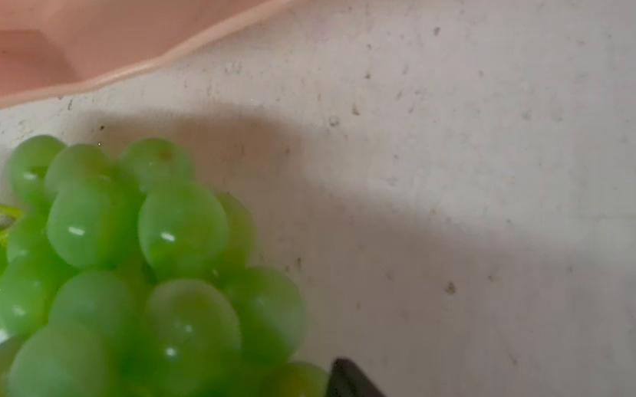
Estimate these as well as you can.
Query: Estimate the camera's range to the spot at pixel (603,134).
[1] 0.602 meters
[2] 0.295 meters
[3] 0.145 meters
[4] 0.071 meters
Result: [3] 0.145 meters
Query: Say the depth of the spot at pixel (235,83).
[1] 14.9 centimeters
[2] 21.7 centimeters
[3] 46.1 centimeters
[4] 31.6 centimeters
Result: [1] 14.9 centimeters
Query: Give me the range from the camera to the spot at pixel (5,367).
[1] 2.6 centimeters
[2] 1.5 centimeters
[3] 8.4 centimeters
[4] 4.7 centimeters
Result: [3] 8.4 centimeters
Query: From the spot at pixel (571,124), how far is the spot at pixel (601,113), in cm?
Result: 0.6 centimeters
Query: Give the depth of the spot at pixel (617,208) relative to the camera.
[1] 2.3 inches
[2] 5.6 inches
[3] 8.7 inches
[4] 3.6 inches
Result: [2] 5.6 inches
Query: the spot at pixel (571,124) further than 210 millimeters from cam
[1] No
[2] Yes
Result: [1] No
